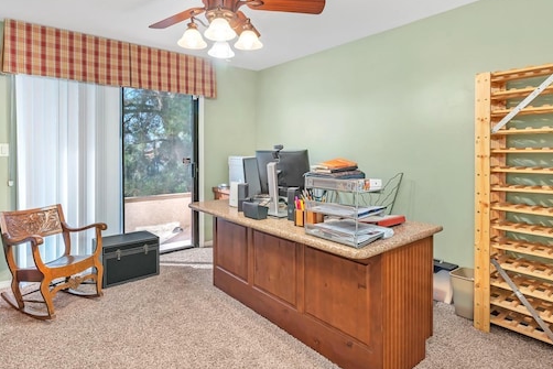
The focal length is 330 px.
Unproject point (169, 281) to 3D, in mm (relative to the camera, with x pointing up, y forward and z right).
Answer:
(-978, 3282, -1095)

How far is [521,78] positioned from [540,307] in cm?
163

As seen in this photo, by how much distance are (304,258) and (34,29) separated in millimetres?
3285

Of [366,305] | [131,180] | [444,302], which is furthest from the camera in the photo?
[131,180]

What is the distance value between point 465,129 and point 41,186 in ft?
13.1

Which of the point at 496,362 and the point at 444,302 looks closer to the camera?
the point at 496,362

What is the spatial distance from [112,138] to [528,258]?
3.99 metres

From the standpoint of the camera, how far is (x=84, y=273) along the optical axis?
3357 mm

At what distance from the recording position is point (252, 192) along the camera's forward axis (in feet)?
9.55

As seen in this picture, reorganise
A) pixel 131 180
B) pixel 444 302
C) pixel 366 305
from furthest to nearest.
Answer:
1. pixel 131 180
2. pixel 444 302
3. pixel 366 305

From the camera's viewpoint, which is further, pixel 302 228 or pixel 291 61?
pixel 291 61

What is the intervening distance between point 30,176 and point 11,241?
93 centimetres

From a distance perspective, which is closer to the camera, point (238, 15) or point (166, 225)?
point (238, 15)

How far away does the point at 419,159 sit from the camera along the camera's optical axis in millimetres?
3205

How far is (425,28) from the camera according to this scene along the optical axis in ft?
10.1

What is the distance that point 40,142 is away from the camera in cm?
311

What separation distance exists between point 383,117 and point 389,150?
35cm

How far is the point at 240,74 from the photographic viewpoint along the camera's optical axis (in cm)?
475

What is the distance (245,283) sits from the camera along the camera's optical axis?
2749mm

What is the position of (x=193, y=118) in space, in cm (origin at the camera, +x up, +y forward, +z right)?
(90, 438, -114)

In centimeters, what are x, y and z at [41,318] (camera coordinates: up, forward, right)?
(-104, 244, -182)

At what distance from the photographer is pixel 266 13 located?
2.90 meters

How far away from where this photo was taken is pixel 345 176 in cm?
201
